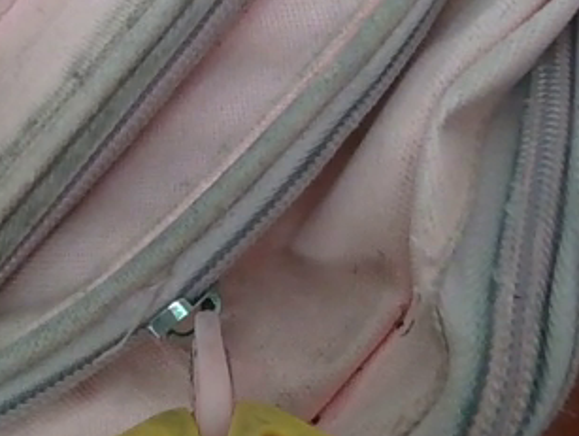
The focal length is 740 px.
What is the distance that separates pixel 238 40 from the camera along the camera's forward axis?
113 millimetres

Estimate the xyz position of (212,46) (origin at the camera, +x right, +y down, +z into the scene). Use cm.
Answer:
(-1.2, -2.7, 11.4)

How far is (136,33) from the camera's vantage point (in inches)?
4.23

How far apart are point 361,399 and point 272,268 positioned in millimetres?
23

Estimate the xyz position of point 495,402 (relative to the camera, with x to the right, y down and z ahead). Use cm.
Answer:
(2.6, 2.4, 9.8)

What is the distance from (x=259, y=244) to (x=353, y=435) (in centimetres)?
3.1

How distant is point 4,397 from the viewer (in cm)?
10.6

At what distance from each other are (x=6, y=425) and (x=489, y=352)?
70mm

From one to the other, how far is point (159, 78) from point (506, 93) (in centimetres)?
5.1

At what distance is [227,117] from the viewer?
11.1 centimetres

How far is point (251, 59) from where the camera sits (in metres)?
0.112

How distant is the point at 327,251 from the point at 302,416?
0.078ft

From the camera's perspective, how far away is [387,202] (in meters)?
0.105

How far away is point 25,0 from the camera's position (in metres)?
0.114

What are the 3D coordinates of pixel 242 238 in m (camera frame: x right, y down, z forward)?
(-0.007, 0.003, 0.109)

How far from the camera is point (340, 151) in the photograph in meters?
0.112

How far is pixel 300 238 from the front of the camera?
0.113 m

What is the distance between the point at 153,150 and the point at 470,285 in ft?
0.169
